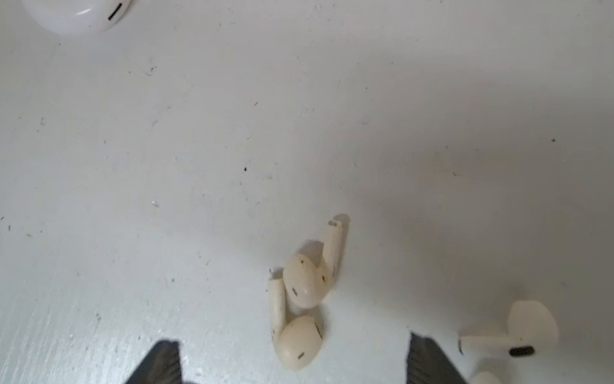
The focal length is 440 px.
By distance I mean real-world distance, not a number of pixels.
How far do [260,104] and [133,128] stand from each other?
5.7 centimetres

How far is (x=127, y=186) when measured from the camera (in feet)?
0.61

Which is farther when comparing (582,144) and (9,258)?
(9,258)

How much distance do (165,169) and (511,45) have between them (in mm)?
149

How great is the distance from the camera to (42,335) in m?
0.19

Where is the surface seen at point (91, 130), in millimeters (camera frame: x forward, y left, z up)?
(188, 95, 26)

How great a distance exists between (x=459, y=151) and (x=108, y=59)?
0.508 ft

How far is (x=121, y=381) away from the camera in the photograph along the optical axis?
18.4cm

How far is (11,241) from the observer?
7.50 inches

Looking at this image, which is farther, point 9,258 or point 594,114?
point 9,258

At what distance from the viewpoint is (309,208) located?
179 millimetres

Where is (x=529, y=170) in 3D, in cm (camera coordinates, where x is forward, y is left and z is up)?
(17.2, -8.4, 0.9)

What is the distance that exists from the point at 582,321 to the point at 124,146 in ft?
0.61

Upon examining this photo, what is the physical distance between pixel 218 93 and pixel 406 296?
106 mm

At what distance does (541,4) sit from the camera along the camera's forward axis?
0.566 feet

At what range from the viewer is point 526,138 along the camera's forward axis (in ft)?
0.56

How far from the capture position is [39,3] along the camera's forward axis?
0.17m

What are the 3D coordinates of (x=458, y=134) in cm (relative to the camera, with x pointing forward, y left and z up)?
(17.4, -5.9, 2.2)

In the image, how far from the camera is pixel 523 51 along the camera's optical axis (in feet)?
0.57

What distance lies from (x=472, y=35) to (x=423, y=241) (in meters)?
0.08
